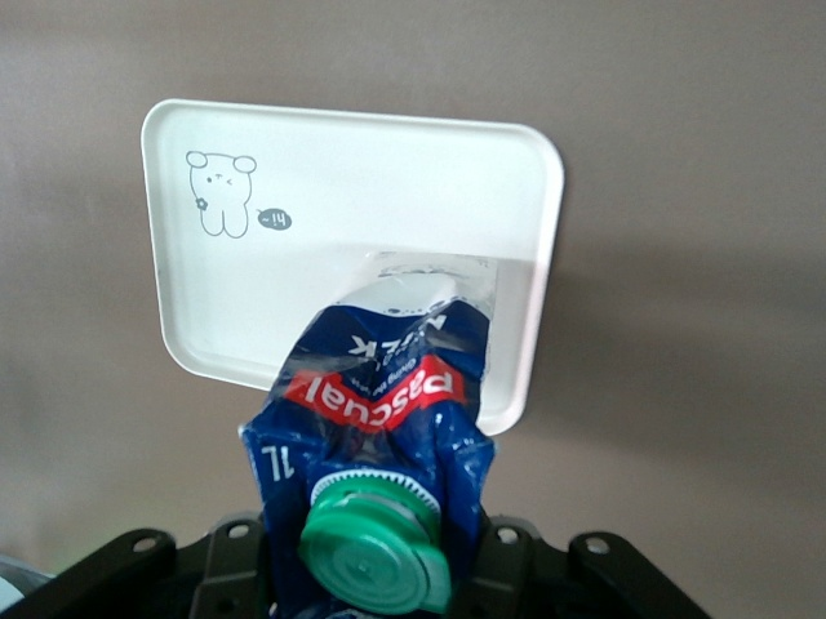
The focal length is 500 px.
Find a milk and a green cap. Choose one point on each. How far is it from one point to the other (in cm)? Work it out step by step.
Milk: at (374, 400), depth ≈ 13.5 cm
Green cap: at (374, 551), depth ≈ 10.4 cm
Offset across the image ≈ 2.6 cm
Depth offset = 13.5 − 10.4 = 3.1 cm
Straight-line distance = √(offset across the image² + depth offset²) = √(2.6² + 3.1²) = 4.0 cm
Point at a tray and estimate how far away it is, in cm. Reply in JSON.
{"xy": [349, 194], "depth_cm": 35.3}
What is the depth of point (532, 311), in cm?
34.0
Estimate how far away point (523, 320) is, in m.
0.346
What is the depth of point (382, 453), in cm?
11.5
